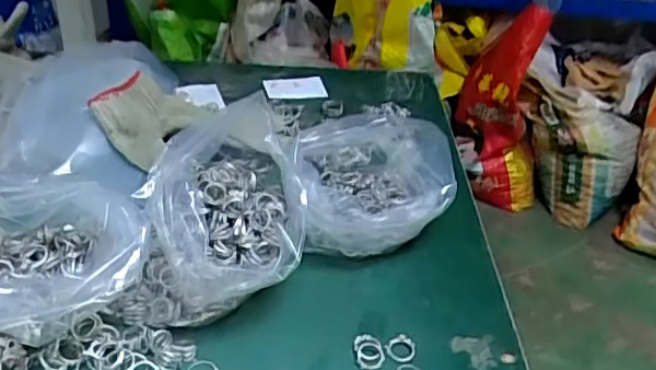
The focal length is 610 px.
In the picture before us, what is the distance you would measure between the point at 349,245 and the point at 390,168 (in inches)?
4.51

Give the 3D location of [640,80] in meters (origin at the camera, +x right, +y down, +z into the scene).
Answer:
(0.978, -0.327, 1.954)

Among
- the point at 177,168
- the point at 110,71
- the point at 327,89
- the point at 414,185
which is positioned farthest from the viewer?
the point at 327,89

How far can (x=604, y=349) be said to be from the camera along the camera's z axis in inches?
55.50

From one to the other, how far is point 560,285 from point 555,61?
734mm

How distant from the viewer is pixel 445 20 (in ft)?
5.896

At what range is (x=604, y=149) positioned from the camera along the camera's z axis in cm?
175.6

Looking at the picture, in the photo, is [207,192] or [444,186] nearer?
[207,192]

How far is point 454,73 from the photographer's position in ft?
6.114

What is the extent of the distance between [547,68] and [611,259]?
0.596 m

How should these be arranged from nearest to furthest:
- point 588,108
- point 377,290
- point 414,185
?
point 377,290
point 414,185
point 588,108

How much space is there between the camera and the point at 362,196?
0.567m

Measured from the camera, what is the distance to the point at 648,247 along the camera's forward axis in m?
1.732

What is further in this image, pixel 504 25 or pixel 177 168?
pixel 504 25

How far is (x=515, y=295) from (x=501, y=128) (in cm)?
48.7

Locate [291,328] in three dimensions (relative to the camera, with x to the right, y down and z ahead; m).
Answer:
(-0.028, 0.109, 0.461)

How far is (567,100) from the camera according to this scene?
69.45 inches

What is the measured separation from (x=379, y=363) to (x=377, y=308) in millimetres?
55

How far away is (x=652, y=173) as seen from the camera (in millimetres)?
1670

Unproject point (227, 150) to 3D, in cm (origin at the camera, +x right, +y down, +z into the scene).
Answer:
(-10.2, -3.5, 61.9)

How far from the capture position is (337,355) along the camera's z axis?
448mm

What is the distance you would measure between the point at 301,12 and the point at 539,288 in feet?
3.257

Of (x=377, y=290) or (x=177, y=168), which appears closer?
(x=177, y=168)
